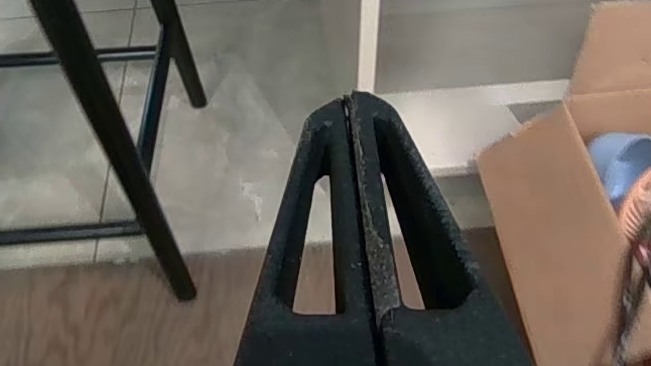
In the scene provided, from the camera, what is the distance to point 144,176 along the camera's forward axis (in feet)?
2.40

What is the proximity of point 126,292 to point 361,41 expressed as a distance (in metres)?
0.47

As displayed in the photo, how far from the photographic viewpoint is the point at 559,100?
0.93 metres

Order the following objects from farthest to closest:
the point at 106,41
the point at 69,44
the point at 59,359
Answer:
the point at 106,41
the point at 59,359
the point at 69,44

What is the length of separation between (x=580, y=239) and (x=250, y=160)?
0.53 m

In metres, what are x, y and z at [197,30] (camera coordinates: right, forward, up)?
(-0.253, 1.261, 0.303)

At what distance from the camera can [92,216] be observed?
961 mm

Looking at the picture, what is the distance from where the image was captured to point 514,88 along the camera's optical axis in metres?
0.95

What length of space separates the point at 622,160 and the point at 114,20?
3.250ft

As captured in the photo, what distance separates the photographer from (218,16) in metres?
1.29

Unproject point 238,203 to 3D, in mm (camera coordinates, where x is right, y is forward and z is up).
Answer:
(-130, 977, -28)

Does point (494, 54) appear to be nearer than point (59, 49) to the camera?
No

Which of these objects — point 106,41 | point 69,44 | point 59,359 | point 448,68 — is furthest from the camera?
point 106,41

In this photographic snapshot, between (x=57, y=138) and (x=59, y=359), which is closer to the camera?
(x=59, y=359)

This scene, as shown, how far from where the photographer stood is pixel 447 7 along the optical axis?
1.09m

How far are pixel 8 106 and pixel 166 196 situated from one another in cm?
38.4

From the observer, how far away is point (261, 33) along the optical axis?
1.25 meters

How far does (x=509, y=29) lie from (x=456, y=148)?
0.30 meters

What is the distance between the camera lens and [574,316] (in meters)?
0.65

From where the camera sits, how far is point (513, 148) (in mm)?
795

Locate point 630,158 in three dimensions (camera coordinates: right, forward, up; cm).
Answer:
(36.0, 77.7, 3.0)

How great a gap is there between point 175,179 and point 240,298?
24.3 cm

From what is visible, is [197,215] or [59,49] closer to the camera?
[59,49]
